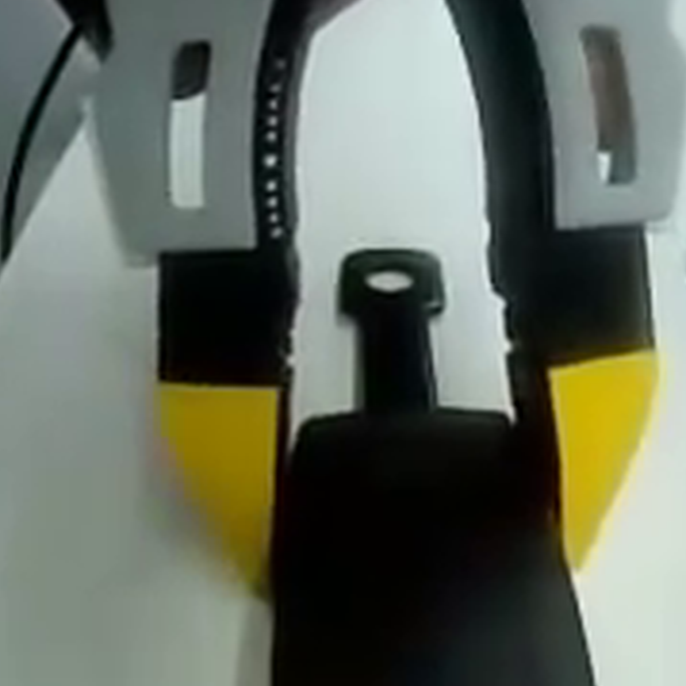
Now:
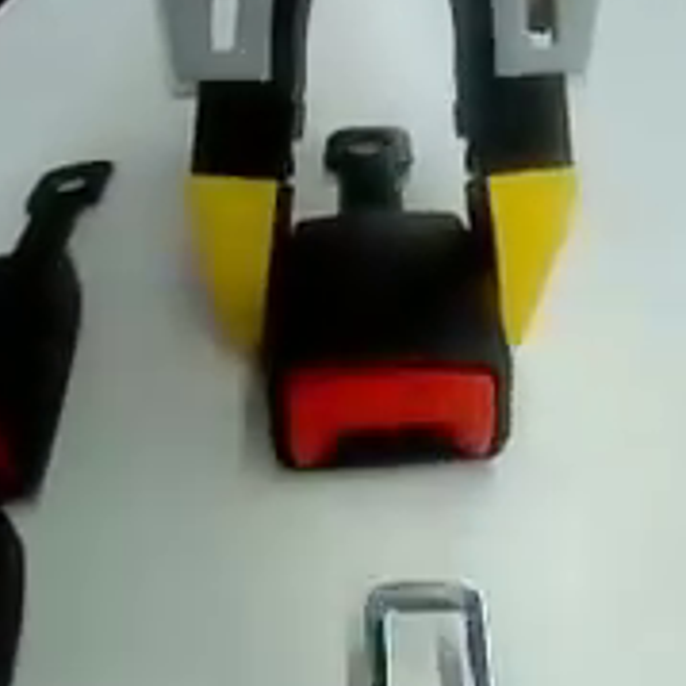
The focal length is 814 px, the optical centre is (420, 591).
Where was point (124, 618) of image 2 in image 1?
out of view
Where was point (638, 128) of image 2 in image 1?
out of view
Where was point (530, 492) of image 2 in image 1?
out of view
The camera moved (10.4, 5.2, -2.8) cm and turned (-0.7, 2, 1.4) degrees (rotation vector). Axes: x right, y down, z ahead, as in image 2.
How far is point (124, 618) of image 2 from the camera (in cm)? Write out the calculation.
Same point in image 1: out of view, so can't triangulate
Estimated depth ~ 15.8 cm
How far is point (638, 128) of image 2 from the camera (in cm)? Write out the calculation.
Same point in image 1: out of view, so can't triangulate
Estimated depth ~ 26.5 cm
